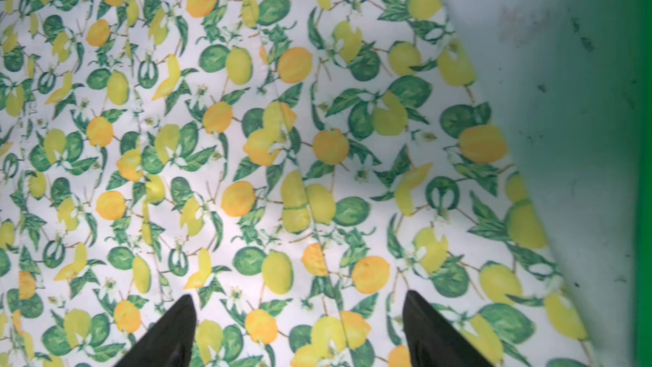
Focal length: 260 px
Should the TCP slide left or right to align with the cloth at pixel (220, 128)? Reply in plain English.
Relative to my fingers, the cloth is on my left.

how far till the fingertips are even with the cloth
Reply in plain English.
The approach-axis offset between the TCP and the cloth is 116 millimeters.

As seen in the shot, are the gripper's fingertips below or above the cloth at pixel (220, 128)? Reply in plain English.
The gripper's fingertips appear below the cloth at pixel (220, 128) in the shot.

